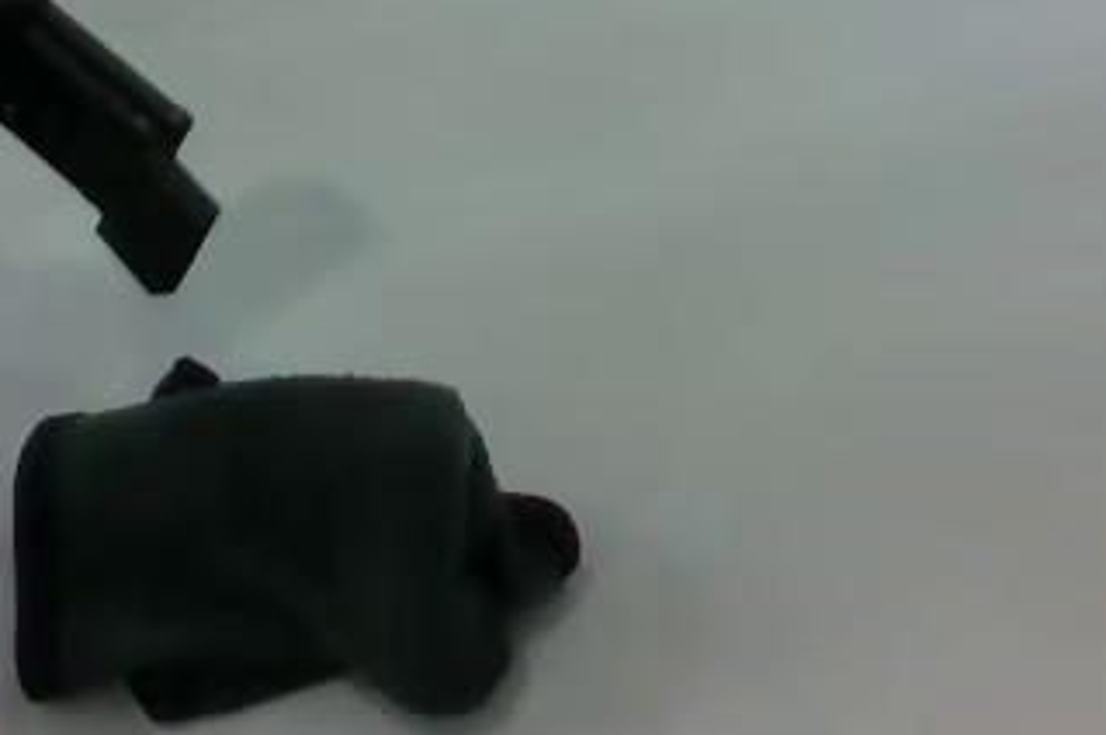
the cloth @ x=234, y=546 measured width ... 5.9 cm.
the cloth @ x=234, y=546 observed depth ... 39.8 cm.
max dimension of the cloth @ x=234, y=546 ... 11.1 cm.
